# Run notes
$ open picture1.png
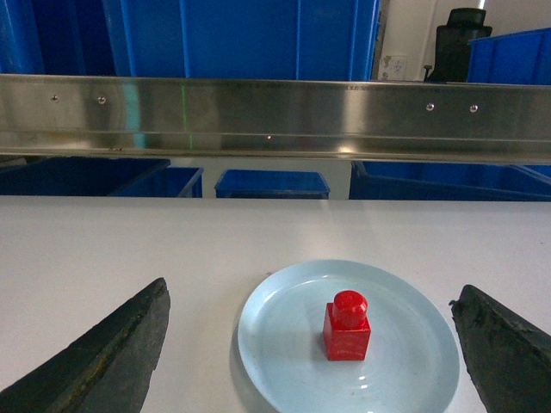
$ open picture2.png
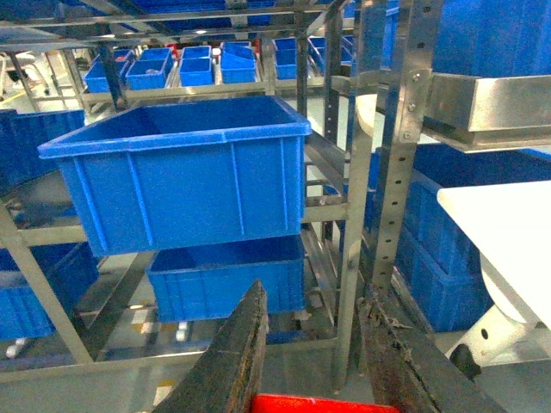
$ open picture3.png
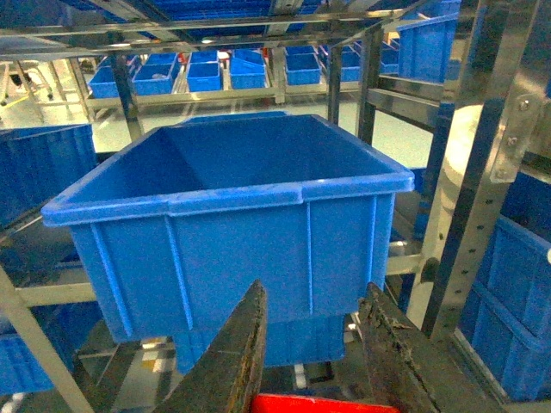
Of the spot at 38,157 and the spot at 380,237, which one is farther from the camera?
spot at 38,157
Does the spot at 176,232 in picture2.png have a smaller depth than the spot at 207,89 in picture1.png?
no
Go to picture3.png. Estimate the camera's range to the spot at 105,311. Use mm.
369
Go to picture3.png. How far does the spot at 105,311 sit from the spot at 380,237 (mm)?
305
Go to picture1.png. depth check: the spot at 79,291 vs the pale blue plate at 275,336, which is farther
spot at 79,291
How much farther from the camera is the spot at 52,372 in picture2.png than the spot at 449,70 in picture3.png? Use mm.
440
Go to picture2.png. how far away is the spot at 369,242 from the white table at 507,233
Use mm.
356
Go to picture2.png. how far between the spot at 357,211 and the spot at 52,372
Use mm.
868
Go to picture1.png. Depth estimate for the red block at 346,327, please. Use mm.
279
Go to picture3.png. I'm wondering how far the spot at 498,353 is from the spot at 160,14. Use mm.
919
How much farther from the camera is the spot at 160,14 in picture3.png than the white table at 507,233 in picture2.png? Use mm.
104
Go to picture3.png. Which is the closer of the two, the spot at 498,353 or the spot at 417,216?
spot at 417,216
